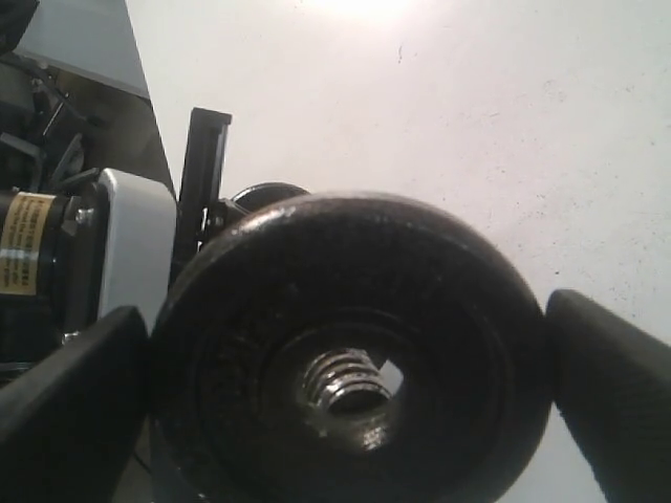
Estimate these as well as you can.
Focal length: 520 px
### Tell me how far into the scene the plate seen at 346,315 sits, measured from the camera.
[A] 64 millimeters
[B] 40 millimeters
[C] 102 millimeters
[C]

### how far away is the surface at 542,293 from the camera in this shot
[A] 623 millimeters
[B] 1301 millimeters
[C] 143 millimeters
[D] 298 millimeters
[D]

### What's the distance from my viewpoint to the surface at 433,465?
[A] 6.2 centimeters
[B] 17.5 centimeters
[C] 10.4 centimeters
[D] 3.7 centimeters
[C]

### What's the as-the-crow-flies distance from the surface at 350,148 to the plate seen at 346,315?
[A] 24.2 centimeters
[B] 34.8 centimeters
[B]

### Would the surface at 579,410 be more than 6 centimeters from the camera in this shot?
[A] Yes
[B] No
[A]

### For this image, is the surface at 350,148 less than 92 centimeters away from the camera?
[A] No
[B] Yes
[B]

